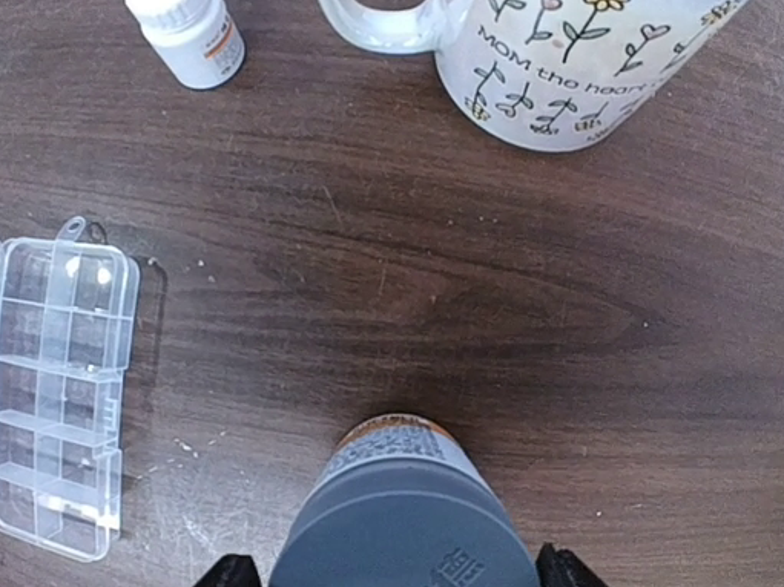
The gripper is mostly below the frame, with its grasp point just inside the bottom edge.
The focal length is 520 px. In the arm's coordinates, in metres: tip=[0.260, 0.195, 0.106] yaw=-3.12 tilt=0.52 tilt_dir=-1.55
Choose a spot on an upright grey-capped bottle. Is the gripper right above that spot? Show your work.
Upright grey-capped bottle: at (402, 575)
Where the gripper would land: (396, 581)
Error right in the image ~ 0.001 m
Error up in the image ~ 0.006 m
Image right, in the arm's axes = (cos(yaw), sin(yaw)) = (cos(-3.12), sin(-3.12)) = (-1.000, -0.022)
Image up, in the arm's axes = (-sin(yaw), cos(yaw)) = (0.022, -1.000)
Move = error right * image right + error up * image up = 0.001 * (-1.000, -0.022) + 0.006 * (0.022, -1.000) = (-0.001, -0.006) m
New position = tip + move = (0.260, 0.195) + (-0.001, -0.006) = (0.259, 0.189) m
Distance to move = sqrt((-0.001)**2 + (-0.006)**2) = 0.006 m
Lined up (within 0.02 m)? 0.006 < 0.02, so yes
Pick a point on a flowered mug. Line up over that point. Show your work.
Flowered mug: at (597, 29)
Where the gripper would land: (396, 581)
Error right in the image ~ 0.052 m
Error up in the image ~ 0.122 m
Image right, in the arm's axes = (cos(yaw), sin(yaw)) = (cos(-3.12), sin(-3.12)) = (-1.000, -0.022)
Image up, in the arm's axes = (-sin(yaw), cos(yaw)) = (0.022, -1.000)
Move = error right * image right + error up * image up = 0.052 * (-1.000, -0.022) + 0.122 * (0.022, -1.000) = (-0.049, -0.123) m
New position = tip + move = (0.260, 0.195) + (-0.049, -0.123) = (0.211, 0.072) m
Distance to move = sqrt((-0.049)**2 + (-0.123)**2) = 0.132 m
Lined up before moving (within 0.02 m)? 0.132 >= 0.02, so no
